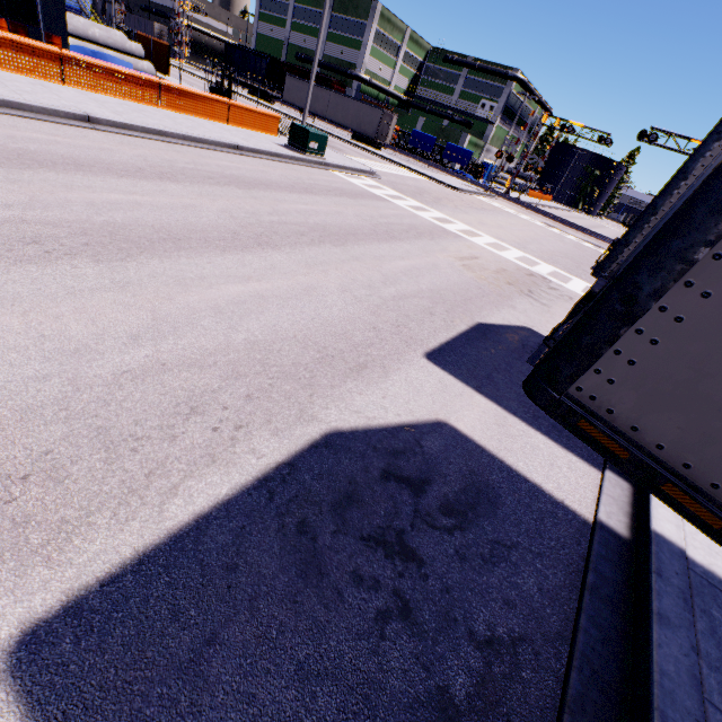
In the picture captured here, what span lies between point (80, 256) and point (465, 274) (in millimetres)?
8722

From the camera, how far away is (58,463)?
265cm

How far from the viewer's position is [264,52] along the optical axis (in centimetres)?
6153

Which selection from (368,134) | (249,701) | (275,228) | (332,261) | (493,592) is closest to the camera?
(249,701)

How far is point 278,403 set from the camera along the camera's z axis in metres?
3.85

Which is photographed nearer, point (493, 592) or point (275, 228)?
point (493, 592)

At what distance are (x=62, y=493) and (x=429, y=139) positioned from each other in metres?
57.1

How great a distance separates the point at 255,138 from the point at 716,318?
1981 cm

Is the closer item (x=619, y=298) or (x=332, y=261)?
(x=619, y=298)

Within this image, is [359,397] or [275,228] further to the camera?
[275,228]

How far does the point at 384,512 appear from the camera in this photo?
3176mm

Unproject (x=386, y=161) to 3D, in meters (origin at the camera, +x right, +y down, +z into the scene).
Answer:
(2.28, -17.86, 32.38)

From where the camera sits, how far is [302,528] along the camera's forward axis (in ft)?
9.29

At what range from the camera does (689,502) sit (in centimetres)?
160

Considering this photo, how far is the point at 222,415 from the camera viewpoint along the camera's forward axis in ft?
11.4

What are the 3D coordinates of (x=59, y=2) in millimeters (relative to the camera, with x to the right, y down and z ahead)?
(-14041, -16666, 16797)

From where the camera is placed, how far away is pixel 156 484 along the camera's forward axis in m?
2.75

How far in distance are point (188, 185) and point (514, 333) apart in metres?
8.52

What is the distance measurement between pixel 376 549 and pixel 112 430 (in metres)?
2.38

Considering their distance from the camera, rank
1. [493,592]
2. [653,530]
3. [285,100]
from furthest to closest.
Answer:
[285,100]
[653,530]
[493,592]

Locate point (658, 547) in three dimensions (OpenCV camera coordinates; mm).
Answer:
(2858, 1795, 3471)

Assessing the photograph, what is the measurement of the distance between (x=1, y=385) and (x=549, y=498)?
534cm

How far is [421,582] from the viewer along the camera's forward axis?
2779 millimetres
